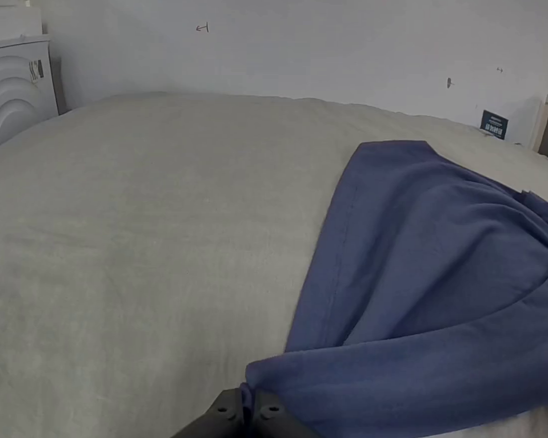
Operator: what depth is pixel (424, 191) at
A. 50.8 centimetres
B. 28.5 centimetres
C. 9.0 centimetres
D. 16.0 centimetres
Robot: B
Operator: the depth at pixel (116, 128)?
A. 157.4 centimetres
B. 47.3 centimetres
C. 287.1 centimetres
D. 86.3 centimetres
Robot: B
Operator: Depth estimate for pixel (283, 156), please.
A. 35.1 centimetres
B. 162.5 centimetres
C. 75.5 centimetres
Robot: A
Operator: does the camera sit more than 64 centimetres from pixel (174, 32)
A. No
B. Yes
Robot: B
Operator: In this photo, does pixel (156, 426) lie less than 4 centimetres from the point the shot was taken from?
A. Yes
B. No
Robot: B
